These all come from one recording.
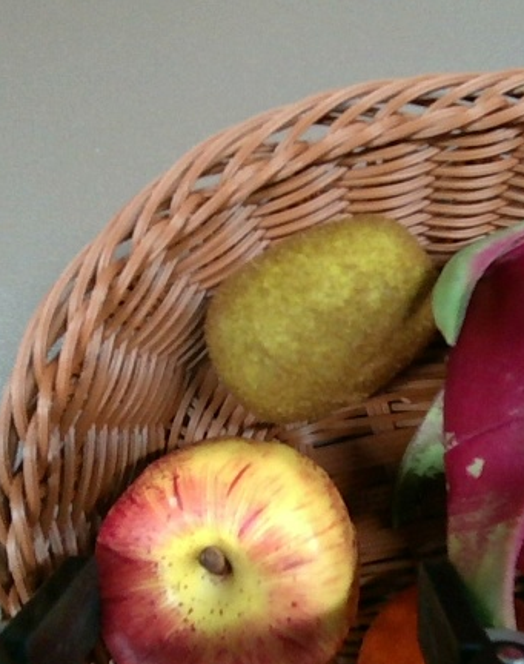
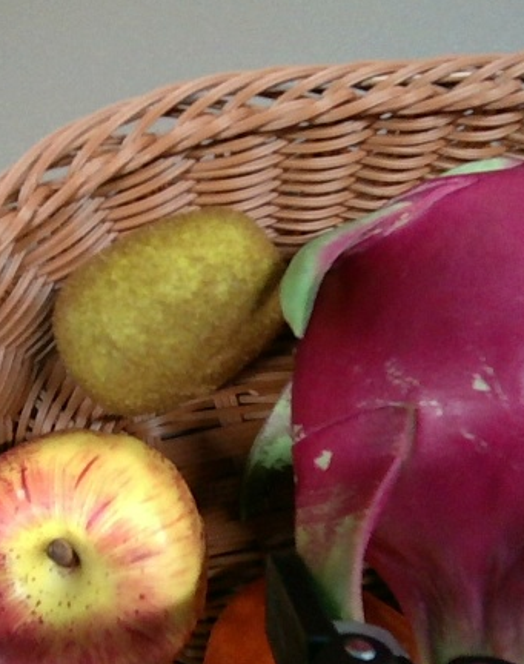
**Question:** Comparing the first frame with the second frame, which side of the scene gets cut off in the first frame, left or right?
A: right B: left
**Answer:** A

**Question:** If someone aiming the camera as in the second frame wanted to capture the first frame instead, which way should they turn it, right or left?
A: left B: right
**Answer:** A

